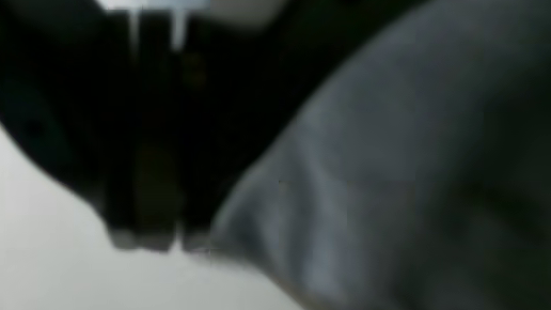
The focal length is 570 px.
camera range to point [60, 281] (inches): 11.0
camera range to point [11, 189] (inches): 10.6
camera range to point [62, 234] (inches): 10.7
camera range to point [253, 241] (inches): 9.9
